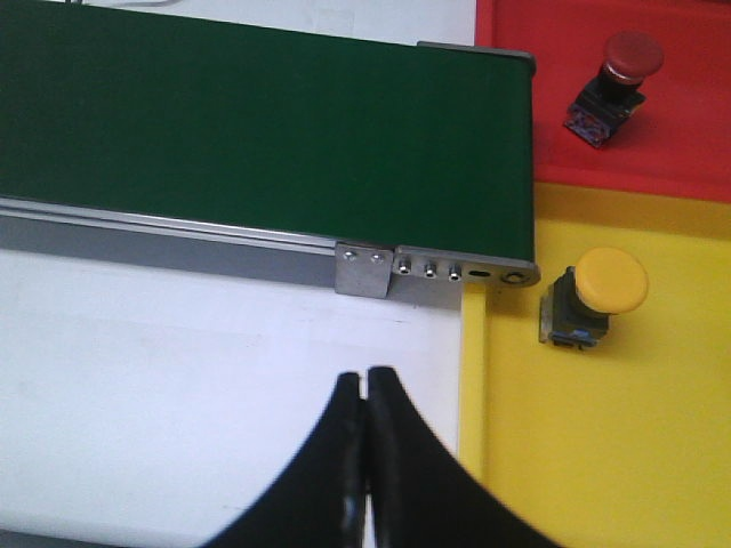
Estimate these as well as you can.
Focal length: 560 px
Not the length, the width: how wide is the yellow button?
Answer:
37 mm
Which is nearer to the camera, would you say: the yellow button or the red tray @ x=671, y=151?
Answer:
the yellow button
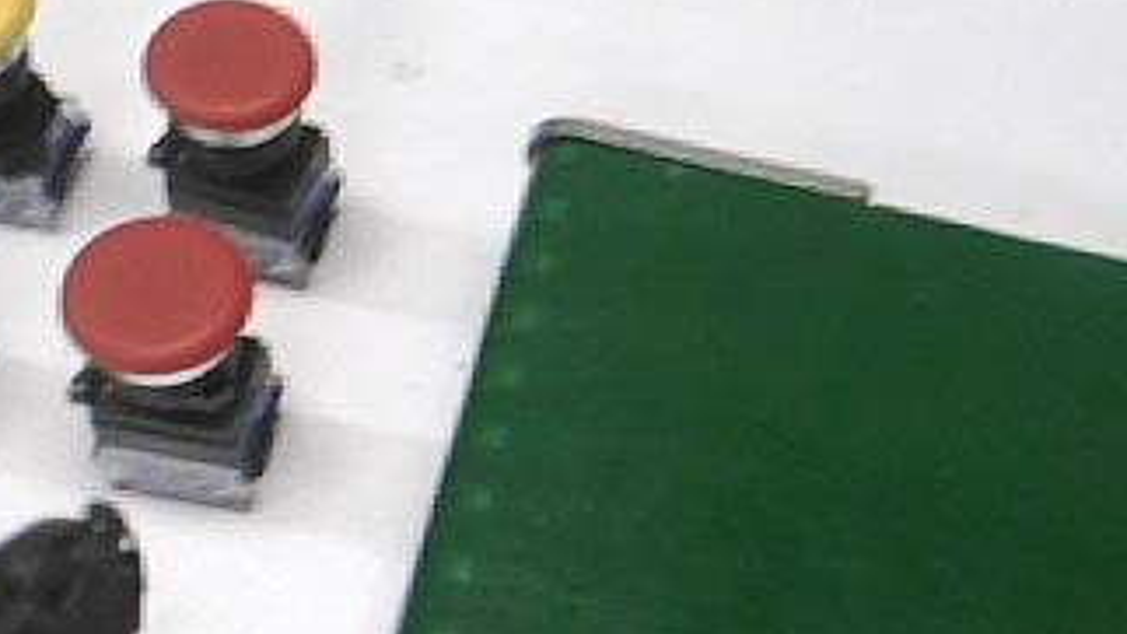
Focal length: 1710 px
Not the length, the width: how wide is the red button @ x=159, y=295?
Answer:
37 mm
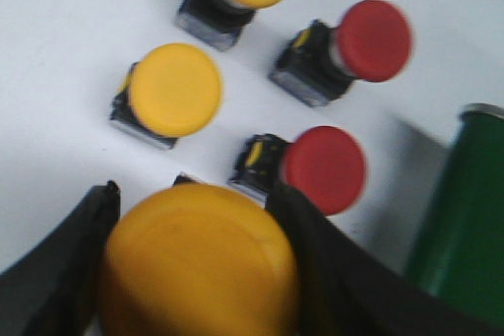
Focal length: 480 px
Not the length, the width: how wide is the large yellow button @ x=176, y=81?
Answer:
37 mm
